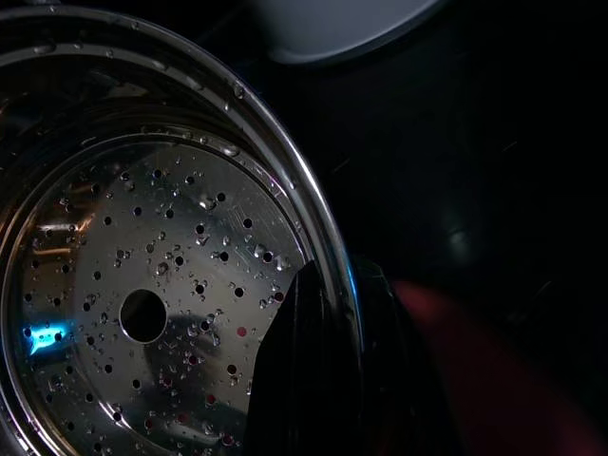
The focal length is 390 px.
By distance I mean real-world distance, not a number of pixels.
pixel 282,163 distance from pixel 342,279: 3.5 cm.
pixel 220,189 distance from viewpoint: 15.8 cm.
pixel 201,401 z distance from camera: 15.9 cm.
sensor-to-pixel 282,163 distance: 9.7 cm.
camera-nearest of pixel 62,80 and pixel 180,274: Pixel 62,80.
